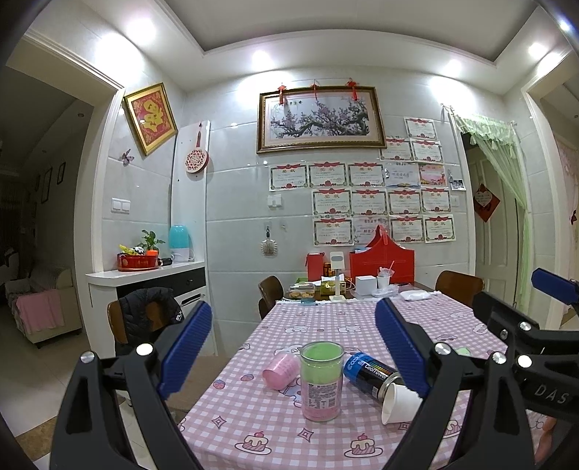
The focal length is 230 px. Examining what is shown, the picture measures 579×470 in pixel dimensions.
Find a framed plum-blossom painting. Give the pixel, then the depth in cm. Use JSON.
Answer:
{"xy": [321, 119], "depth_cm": 155.6}

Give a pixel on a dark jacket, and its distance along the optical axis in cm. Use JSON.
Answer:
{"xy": [134, 314], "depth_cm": 76.5}

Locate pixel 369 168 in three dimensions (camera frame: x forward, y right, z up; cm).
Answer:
(151.0, 57.3, 48.0)

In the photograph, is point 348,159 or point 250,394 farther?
point 348,159

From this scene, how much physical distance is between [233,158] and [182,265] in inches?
35.16

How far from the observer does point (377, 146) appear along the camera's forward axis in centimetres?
148.1

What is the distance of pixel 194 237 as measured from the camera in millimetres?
1682

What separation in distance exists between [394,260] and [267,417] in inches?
47.62

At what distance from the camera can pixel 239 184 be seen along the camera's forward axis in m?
1.659

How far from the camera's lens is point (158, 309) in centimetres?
92.7

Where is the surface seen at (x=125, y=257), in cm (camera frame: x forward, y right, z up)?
(102.1, -91.9, -12.1)

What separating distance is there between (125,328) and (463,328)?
124.5 cm

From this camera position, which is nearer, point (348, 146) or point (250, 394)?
point (250, 394)

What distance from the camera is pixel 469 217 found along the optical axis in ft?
4.494

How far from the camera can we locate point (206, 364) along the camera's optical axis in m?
0.925

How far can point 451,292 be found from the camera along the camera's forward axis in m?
0.974

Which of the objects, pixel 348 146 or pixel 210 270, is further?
pixel 210 270

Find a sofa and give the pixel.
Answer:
(41, 305)

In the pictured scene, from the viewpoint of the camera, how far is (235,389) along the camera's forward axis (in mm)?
370

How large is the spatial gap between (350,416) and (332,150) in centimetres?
159.0
